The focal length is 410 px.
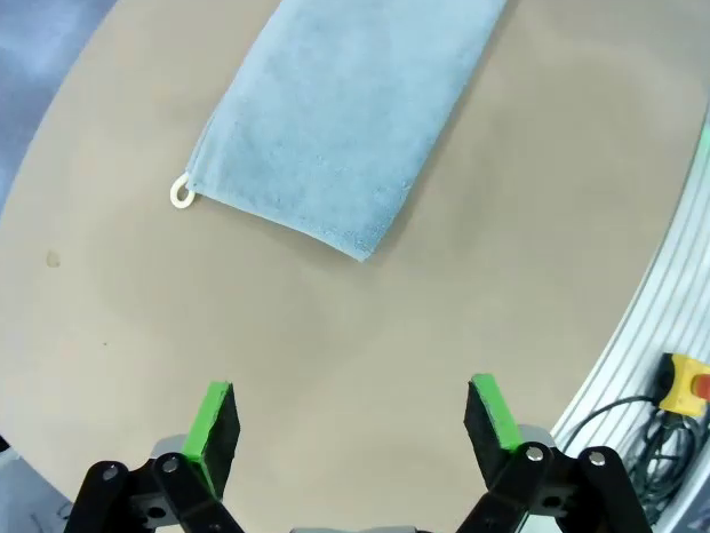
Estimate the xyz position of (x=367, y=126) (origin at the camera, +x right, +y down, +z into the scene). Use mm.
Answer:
(10, -115, 327)

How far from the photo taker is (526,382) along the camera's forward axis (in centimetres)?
33.9

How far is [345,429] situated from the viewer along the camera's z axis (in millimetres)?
343

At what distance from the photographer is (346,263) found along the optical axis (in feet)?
1.100

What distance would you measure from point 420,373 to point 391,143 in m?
0.192

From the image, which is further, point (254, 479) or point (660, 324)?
point (660, 324)

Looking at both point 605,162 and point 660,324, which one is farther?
point 660,324

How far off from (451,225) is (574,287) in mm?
128

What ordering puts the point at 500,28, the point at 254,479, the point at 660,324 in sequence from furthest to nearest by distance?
1. the point at 660,324
2. the point at 254,479
3. the point at 500,28

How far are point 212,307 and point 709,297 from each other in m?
0.685

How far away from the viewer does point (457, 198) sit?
1.085 ft

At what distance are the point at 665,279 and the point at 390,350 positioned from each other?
1.430 ft

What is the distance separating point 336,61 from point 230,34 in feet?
0.337

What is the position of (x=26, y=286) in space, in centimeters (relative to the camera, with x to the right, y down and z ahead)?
(-34.5, 1.9, 33.9)

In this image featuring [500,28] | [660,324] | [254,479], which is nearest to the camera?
[500,28]

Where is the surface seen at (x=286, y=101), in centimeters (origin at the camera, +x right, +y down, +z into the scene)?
(-5.7, -13.9, 32.7)

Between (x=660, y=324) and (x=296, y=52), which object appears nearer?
(x=296, y=52)

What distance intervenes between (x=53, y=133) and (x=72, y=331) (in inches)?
8.00

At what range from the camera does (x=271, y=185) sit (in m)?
0.331

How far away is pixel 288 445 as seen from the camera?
345 millimetres

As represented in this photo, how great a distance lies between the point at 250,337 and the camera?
339 mm

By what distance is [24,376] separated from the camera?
34.6 cm

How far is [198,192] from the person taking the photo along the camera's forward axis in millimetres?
333
